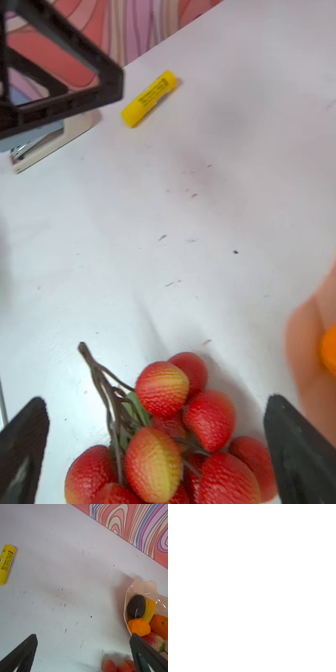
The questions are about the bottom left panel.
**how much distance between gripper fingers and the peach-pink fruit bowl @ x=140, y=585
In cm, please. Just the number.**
35.3

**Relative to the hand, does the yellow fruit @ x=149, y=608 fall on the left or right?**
right

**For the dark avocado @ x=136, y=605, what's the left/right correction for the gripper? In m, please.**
right: 0.180

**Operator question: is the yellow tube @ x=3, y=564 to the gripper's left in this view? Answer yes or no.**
yes

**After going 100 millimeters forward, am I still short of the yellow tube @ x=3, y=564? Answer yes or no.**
yes

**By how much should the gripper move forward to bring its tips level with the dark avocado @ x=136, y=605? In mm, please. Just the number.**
182

